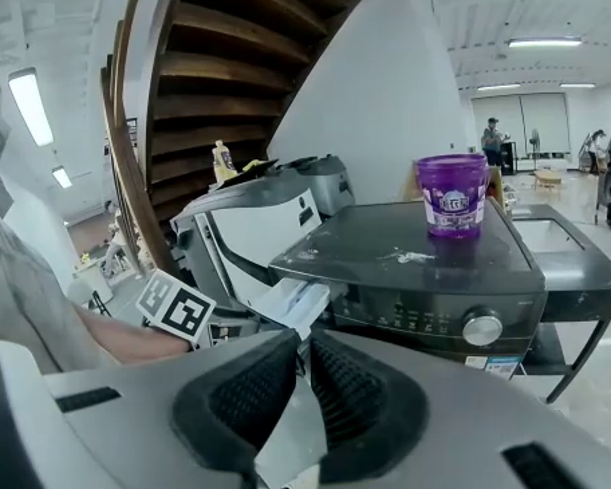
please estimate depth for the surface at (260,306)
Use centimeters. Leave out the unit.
49.0
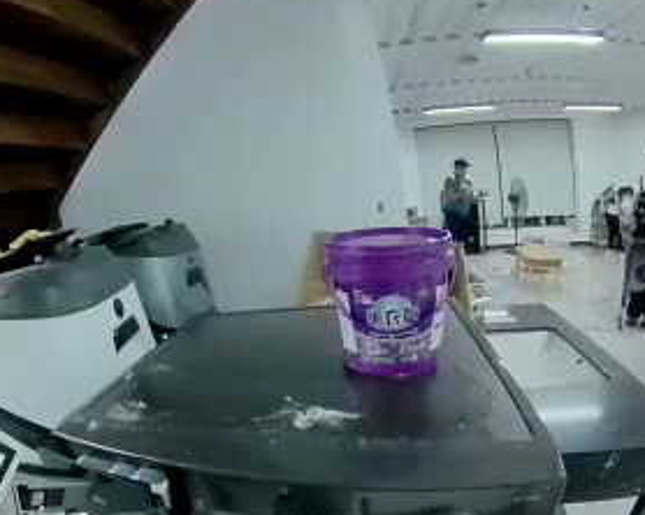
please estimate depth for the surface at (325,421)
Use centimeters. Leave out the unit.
38.4
